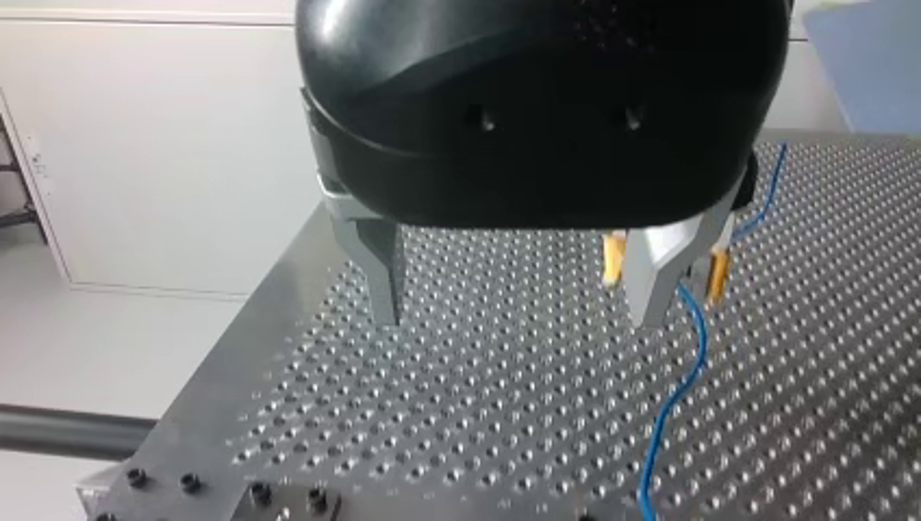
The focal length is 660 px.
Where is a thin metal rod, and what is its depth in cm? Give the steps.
Pixel: (61, 433)
Endpoints: (74, 454), (78, 413)
Apparent size = √((78 - 74)² + (454 - 413)²) = 41 px
Real size ≈ 2.6 cm
Depth = focal length × real size / apparent size = 660 × 2.6 / 41 = 41.9 cm
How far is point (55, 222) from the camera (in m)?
1.682
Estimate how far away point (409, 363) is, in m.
0.450
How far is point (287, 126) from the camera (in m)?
1.450
